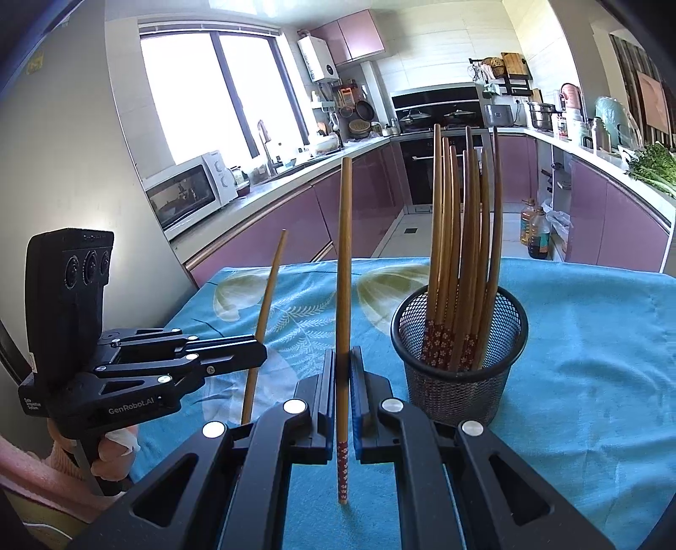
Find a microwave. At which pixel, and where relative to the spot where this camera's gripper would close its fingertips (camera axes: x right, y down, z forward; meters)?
(190,195), offset (-0.570, -0.408, 0.693)

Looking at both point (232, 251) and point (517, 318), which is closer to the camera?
point (517, 318)

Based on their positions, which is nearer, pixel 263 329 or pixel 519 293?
pixel 263 329

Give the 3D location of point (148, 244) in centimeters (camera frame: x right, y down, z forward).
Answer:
(-43.7, -11.0, 46.9)

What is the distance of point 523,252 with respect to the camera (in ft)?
4.84

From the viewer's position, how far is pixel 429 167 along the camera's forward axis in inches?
82.21

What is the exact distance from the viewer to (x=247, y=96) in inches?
59.46

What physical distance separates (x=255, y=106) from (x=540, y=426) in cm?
233.4

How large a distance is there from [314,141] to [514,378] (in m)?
2.30

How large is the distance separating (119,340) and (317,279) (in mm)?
302

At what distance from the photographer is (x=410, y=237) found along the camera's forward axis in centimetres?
205.4

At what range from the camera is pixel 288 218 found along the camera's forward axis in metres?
1.03

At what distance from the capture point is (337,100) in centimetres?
219.2

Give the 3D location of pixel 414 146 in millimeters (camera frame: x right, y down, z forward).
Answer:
(683, -1334, 2025)

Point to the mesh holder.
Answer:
[460,380]

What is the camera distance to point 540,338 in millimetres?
206

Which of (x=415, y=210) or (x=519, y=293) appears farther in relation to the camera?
(x=415, y=210)

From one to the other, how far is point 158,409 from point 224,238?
76.3 centimetres

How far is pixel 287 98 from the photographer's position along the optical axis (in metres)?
1.91
